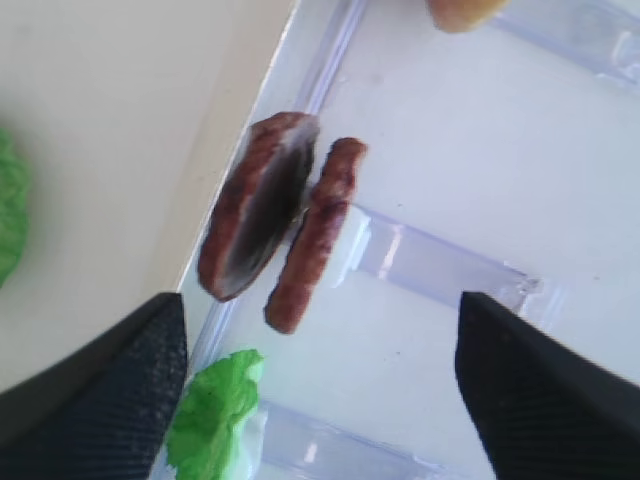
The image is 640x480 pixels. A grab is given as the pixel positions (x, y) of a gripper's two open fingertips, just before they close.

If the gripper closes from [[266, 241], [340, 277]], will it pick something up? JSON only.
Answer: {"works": true}

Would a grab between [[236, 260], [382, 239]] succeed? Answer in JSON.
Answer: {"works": false, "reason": "blocked"}

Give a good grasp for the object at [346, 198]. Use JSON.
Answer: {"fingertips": [[274, 215], [357, 248]]}

